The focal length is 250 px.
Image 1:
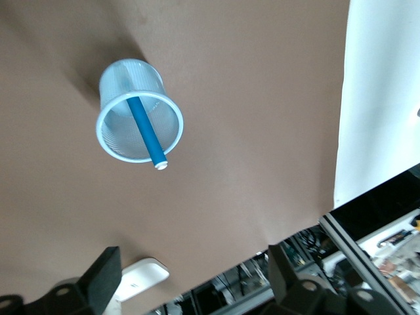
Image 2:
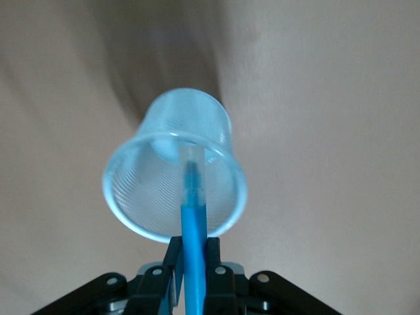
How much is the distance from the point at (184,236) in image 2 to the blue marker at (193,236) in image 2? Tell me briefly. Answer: Close to 0.6 cm.
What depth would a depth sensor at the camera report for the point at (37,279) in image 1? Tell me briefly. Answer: Approximately 51.1 cm.
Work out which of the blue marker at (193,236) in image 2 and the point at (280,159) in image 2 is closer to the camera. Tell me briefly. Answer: Looks like the blue marker at (193,236) in image 2.
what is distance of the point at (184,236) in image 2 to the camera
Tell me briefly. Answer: Estimated at 14.6 cm.
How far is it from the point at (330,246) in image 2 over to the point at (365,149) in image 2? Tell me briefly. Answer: 15.6 cm or so.
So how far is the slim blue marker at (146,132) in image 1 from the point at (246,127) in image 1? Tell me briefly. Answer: Close to 21.8 cm.
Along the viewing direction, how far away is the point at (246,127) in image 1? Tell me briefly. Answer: Maybe 44.9 cm.
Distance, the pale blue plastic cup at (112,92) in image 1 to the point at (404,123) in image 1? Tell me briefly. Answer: approx 70.6 cm
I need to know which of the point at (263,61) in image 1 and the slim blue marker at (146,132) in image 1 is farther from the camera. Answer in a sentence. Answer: The point at (263,61) in image 1 lies farther out.
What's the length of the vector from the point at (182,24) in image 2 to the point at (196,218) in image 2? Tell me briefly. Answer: Somewhere around 14.3 cm.
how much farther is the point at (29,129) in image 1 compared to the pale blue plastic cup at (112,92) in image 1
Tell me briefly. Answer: Roughly 6.1 cm farther from the camera.
